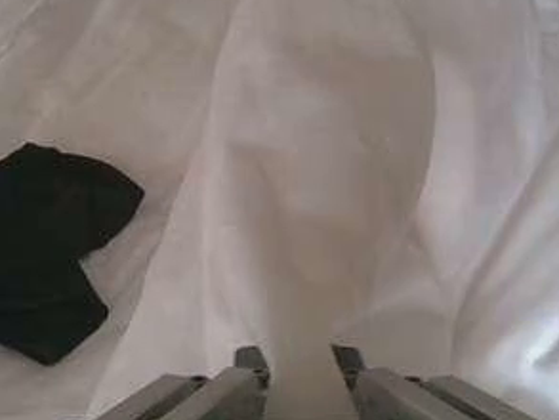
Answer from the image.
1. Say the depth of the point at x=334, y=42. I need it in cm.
24.8 cm
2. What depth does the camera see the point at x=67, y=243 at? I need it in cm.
56.2 cm
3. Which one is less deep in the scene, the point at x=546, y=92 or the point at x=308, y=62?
the point at x=308, y=62
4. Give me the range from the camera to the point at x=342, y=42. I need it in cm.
24.9 cm
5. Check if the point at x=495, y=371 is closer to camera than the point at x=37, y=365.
yes
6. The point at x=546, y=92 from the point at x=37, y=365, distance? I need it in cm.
34.5 cm
